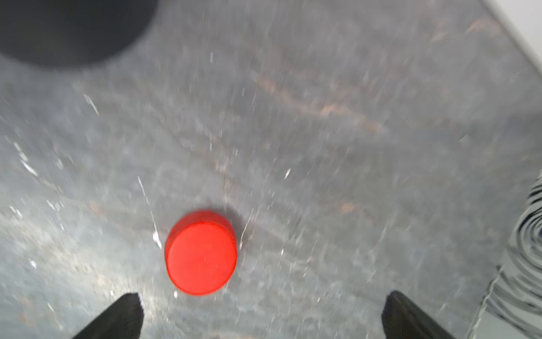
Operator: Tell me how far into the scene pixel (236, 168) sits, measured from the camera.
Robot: 27.2 cm
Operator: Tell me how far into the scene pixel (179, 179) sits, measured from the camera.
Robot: 25.4 cm
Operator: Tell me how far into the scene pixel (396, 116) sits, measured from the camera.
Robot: 33.4 cm
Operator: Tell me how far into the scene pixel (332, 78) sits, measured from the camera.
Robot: 30.6 cm
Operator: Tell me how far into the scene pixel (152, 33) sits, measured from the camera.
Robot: 24.5 cm
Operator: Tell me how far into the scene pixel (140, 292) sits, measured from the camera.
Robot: 24.4 cm
